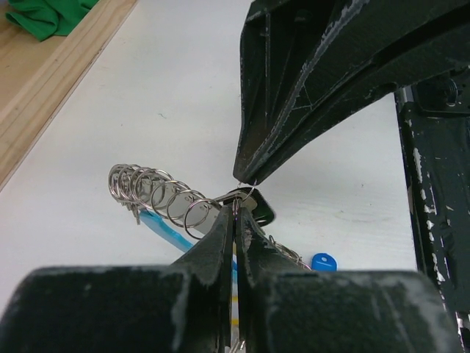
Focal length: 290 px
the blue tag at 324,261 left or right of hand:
Right.
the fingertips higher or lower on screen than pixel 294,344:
Higher.
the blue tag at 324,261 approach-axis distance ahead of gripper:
0.02 m.
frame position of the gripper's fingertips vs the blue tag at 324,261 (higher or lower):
Higher.
